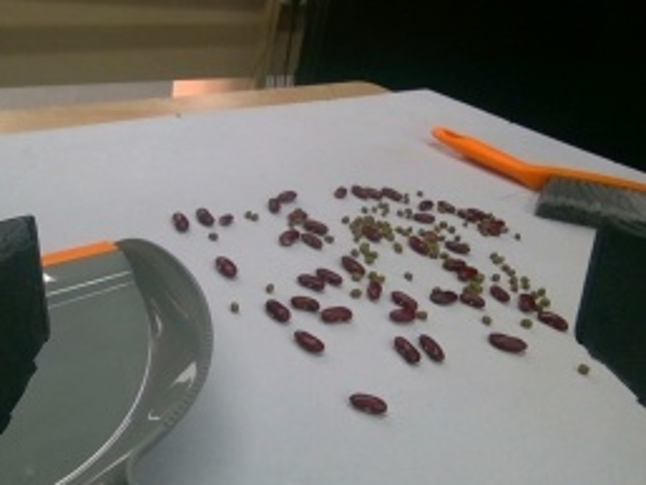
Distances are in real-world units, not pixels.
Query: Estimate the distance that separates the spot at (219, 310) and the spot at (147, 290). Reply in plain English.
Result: Looks like 3.8 cm.
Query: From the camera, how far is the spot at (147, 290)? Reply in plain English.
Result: Looks like 24.5 cm.
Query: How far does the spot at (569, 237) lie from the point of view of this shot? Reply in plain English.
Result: Its depth is about 42.8 cm.
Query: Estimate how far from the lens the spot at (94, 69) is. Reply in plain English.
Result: Estimated at 155.8 cm.
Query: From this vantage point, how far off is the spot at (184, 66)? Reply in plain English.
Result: The spot at (184, 66) sits about 175.5 cm away.
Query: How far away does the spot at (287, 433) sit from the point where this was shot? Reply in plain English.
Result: It's 21.1 cm away.
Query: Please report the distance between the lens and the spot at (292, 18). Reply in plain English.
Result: 187.8 cm from the camera.
